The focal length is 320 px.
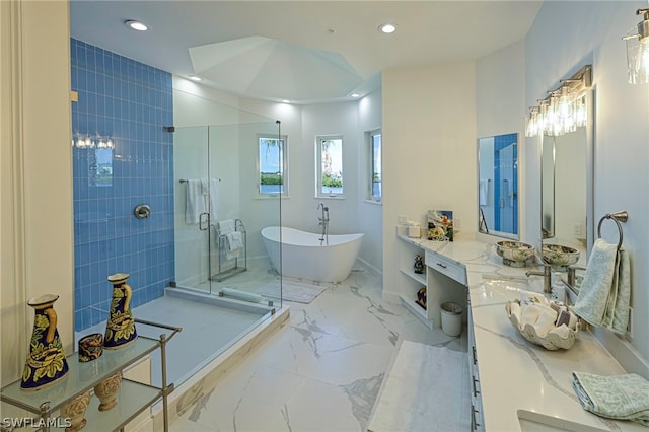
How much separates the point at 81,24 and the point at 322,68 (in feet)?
8.96

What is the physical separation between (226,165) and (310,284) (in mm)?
2022

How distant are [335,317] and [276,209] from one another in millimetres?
1772

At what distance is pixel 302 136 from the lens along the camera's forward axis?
5.57 m

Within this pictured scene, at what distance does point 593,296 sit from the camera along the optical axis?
1172 millimetres

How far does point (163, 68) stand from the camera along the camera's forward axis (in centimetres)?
369

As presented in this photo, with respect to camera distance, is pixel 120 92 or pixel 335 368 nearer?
pixel 335 368

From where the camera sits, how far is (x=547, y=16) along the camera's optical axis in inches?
86.4

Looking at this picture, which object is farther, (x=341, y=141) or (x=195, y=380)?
(x=341, y=141)

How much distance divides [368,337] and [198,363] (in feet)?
4.89

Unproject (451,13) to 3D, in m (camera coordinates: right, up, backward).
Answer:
(0.97, 1.54, -2.43)

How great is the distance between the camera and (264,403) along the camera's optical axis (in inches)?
83.5

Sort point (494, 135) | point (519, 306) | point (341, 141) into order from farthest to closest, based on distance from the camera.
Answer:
point (341, 141) > point (494, 135) > point (519, 306)

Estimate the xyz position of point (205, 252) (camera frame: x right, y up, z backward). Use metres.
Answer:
(-1.56, -0.47, -4.20)

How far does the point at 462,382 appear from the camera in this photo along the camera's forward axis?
1.98 metres

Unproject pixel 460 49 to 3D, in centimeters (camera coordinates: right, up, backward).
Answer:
(130, 159, -305)

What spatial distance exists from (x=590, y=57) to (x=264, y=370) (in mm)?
2770

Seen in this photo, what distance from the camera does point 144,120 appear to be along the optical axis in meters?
3.57

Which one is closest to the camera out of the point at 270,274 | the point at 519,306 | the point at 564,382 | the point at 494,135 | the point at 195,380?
the point at 564,382

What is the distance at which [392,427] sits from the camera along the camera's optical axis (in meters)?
1.60

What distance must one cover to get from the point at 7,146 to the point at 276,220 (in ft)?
11.7

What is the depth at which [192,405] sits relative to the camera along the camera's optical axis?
209cm
